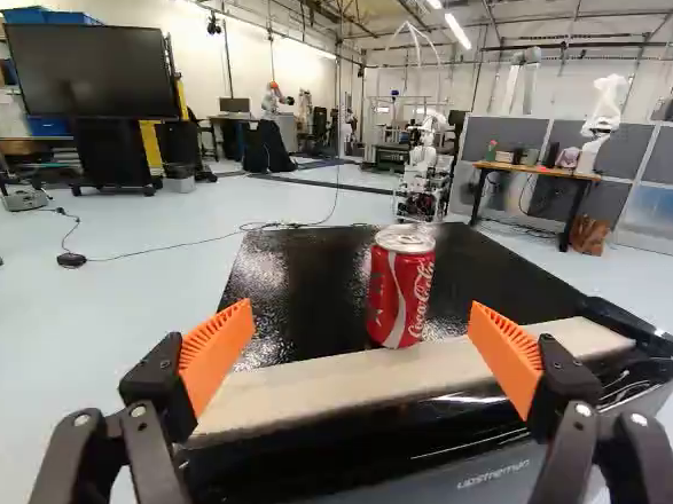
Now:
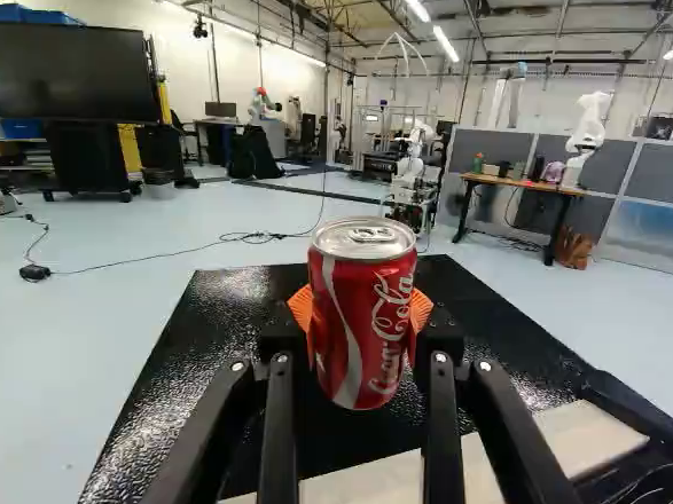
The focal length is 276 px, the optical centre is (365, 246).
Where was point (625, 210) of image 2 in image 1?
[642, 195]
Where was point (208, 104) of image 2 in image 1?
[222, 100]
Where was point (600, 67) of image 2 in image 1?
[618, 50]
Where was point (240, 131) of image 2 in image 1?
[253, 126]
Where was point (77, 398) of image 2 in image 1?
[121, 366]
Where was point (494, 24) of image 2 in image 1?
[507, 9]
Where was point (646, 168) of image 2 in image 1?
[663, 152]
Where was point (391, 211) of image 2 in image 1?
[404, 200]
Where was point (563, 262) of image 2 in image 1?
[578, 249]
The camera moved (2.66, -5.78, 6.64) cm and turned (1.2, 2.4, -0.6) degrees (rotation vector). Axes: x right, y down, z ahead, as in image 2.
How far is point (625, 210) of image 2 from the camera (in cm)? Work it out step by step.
Same point in image 1: (642, 195)
Lens distortion: small
Without the rotation = (642, 195) rotated by (-1.2, -2.4, 0.6) degrees = (619, 206)
Shift in x = 619 - 625 = -6 px, too small to triangulate
Estimated depth ≈ 280.4 cm
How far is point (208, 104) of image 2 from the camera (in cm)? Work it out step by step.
Same point in image 1: (222, 100)
Lens distortion: small
Without the rotation = (222, 100) rotated by (-1.2, -2.4, 0.6) degrees = (210, 103)
Shift in x = 210 - 208 = 2 px, too small to triangulate
Estimated depth ≈ 617.3 cm
